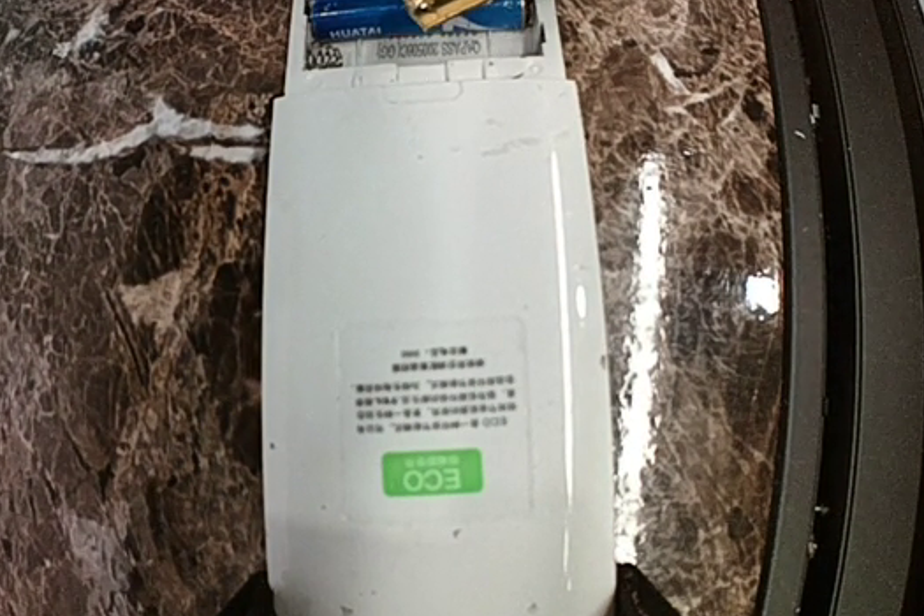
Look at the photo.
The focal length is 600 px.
Guess the length of the green ECO sticker at <414, 472>. In centimetres, please. Tell me briefly.
Around 1.4 cm, longest side.
Depth reading at the blue battery at <359, 13>? In centimetres, please. Tell me briefly.
Depth: 10.9 cm.
What is the depth value of the green ECO sticker at <414, 472>? In centimetres, please. Tell me briefly.
8.6 cm.
Estimate, in the real 3D scene, the distance from the blue battery at <359, 13> to the green ECO sticker at <414, 472>. In centimetres, please. Tell me briefly.
Roughly 8.4 cm.
